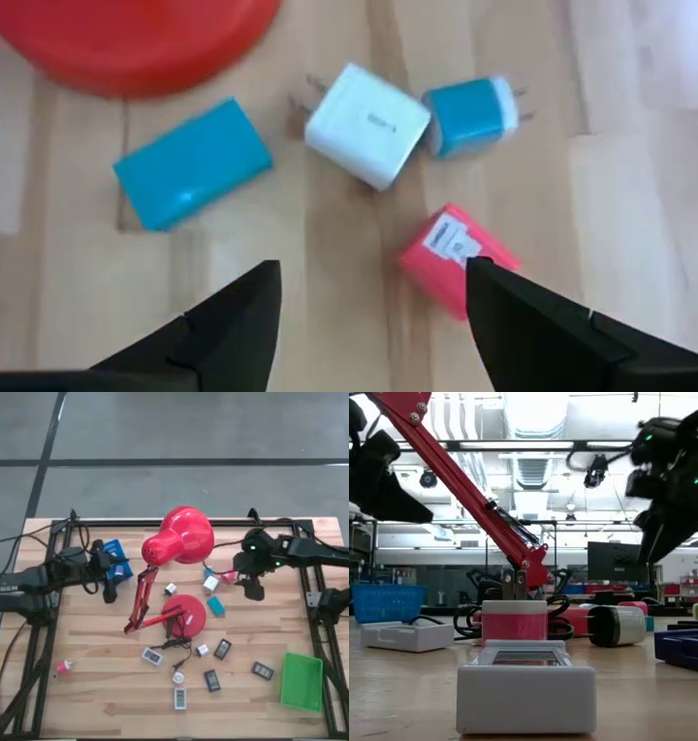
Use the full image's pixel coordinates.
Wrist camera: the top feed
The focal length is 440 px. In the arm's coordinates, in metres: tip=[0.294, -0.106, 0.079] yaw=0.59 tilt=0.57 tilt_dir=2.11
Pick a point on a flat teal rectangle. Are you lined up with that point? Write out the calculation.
Flat teal rectangle: at (192, 162)
Where the gripper would land: (357, 294)
Offset right in the picture ≈ -0.076 m
Offset up in the picture ≈ 0.058 m
Picture right, in the arm's axes = (cos(yaw), sin(yaw)) = (cos(0.59), sin(0.59)) = (0.831, 0.556)
Picture up, in the arm's axes = (-sin(yaw), cos(yaw)) = (-0.556, 0.831)
Move = offset right × picture right + offset up × picture up = -0.076 × (0.831, 0.556) + 0.058 × (-0.556, 0.831) = (-0.095, 0.006) m
Target = tip + move = (0.294, -0.106) + (-0.095, 0.006) = (0.199, -0.100) m
Distance to move = √((-0.095)² + 0.006²) = 0.095 m
Lined up (within 0.02 m)? 0.095 ≥ 0.02, so no
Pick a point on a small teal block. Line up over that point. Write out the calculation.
Small teal block: at (472, 115)
Where the gripper would land: (357, 294)
Offset right in the picture ≈ 0.051 m
Offset up in the picture ≈ 0.079 m
Picture right, in the arm's axes = (cos(yaw), sin(yaw)) = (cos(0.59), sin(0.59)) = (0.831, 0.556)
Picture up, in the arm's axes = (-sin(yaw), cos(yaw)) = (-0.556, 0.831)
Move = offset right × picture right + offset up × picture up = 0.051 × (0.831, 0.556) + 0.079 × (-0.556, 0.831) = (-0.002, 0.094) m
Target = tip + move = (0.294, -0.106) + (-0.002, 0.094) = (0.292, -0.012) m
Distance to move = √((-0.002)² + 0.094²) = 0.094 m
Lined up before the move (within 0.02 m)? 0.094 ≥ 0.02, so no
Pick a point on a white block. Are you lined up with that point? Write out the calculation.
White block: at (368, 124)
Where the gripper would land: (357, 294)
Offset right in the picture ≈ 0.003 m
Offset up in the picture ≈ 0.073 m
Picture right, in the arm's axes = (cos(yaw), sin(yaw)) = (cos(0.59), sin(0.59)) = (0.831, 0.556)
Picture up, in the arm's axes = (-sin(yaw), cos(yaw)) = (-0.556, 0.831)
Move = offset right × picture right + offset up × picture up = 0.003 × (0.831, 0.556) + 0.073 × (-0.556, 0.831) = (-0.038, 0.062) m
Target = tip + move = (0.294, -0.106) + (-0.038, 0.062) = (0.256, -0.044) m
Distance to move = √((-0.038)² + 0.062²) = 0.073 m
Lined up (within 0.02 m)? 0.073 ≥ 0.02, so no
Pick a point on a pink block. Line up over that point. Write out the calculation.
Pink block: at (452, 255)
Where the gripper would land: (357, 294)
Offset right in the picture ≈ 0.038 m
Offset up in the picture ≈ 0.015 m
Picture right, in the arm's axes = (cos(yaw), sin(yaw)) = (cos(0.59), sin(0.59)) = (0.831, 0.556)
Picture up, in the arm's axes = (-sin(yaw), cos(yaw)) = (-0.556, 0.831)
Move = offset right × picture right + offset up × picture up = 0.038 × (0.831, 0.556) + 0.015 × (-0.556, 0.831) = (0.023, 0.034) m
Target = tip + move = (0.294, -0.106) + (0.023, 0.034) = (0.317, -0.072) m
Distance to move = √(0.023² + 0.034²) = 0.041 m
Lined up before the move (within 0.02 m)? 0.041 ≥ 0.02, so no
